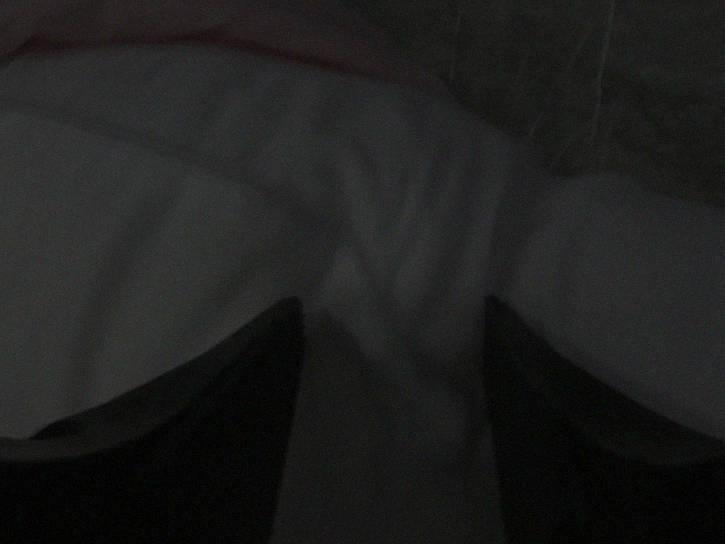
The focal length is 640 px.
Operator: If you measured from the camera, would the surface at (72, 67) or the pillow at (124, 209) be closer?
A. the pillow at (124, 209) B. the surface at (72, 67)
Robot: A. the pillow at (124, 209)
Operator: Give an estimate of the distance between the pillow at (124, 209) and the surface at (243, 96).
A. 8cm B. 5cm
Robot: B. 5cm
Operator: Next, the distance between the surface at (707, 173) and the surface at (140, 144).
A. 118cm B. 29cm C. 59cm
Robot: B. 29cm
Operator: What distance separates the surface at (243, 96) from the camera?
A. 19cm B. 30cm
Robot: A. 19cm
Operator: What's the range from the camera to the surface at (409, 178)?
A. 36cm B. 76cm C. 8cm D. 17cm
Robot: D. 17cm
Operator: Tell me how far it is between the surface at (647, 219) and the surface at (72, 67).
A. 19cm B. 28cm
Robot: A. 19cm
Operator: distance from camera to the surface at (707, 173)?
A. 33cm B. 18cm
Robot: A. 33cm
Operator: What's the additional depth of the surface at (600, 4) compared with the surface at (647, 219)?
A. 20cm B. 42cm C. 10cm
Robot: A. 20cm
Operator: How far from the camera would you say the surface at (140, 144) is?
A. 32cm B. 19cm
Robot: B. 19cm
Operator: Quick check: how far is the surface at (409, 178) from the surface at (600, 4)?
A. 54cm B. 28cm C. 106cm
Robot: B. 28cm
